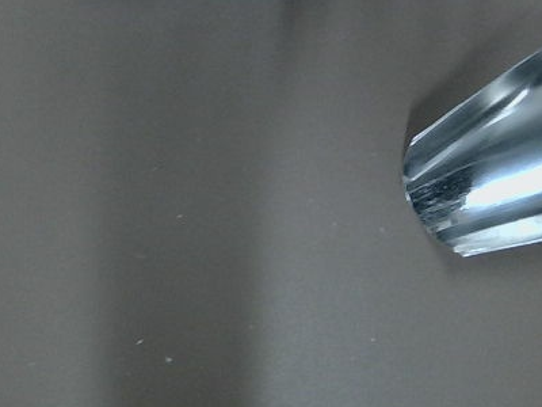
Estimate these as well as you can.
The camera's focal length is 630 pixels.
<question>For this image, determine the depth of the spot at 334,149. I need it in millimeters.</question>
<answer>329 mm</answer>
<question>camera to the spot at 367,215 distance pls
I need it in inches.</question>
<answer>13.0 in</answer>
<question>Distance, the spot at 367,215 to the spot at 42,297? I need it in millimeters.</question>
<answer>183 mm</answer>
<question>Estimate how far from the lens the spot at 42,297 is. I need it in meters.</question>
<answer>0.355 m</answer>
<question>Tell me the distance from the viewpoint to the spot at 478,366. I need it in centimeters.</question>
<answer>33.5 cm</answer>
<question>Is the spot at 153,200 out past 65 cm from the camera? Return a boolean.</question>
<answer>false</answer>
